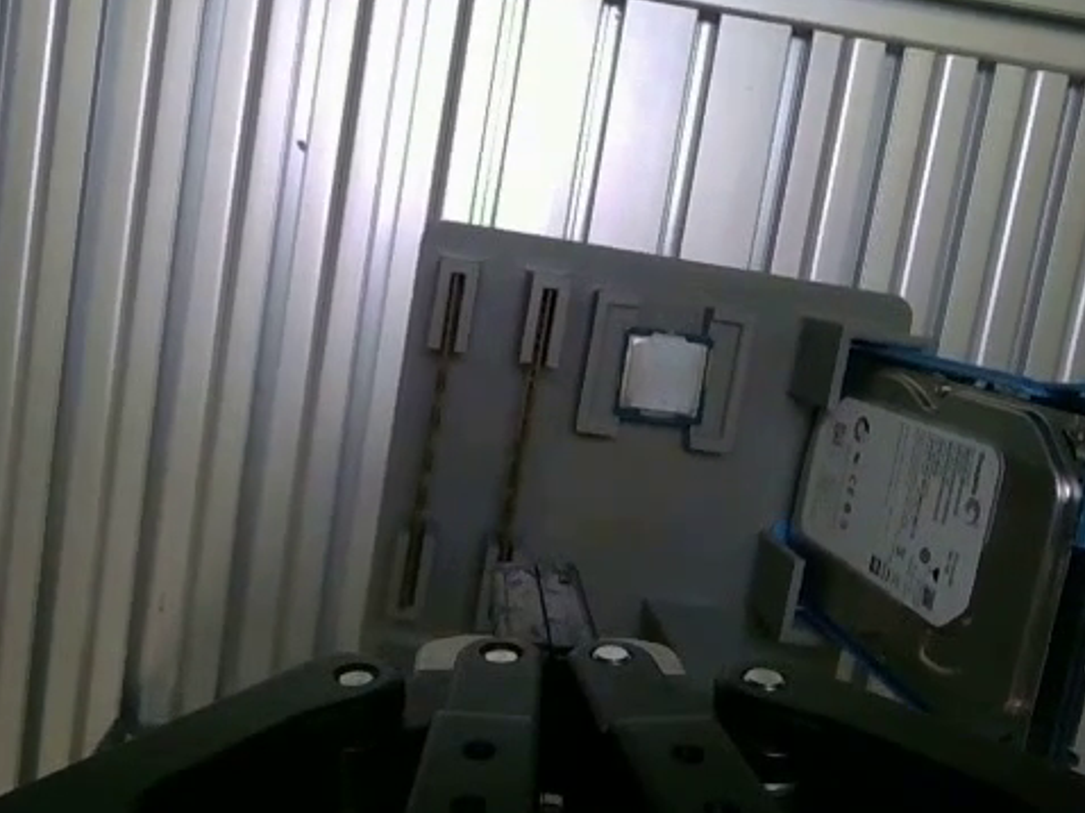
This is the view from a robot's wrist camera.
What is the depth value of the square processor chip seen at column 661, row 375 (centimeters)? 35.8 cm
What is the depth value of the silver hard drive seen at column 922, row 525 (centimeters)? 28.6 cm
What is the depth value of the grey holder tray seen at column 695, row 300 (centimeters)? 36.4 cm
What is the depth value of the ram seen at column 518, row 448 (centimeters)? 36.6 cm
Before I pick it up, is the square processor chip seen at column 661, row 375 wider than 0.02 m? yes
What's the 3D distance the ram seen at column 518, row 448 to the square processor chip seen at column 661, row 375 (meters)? 0.064 m
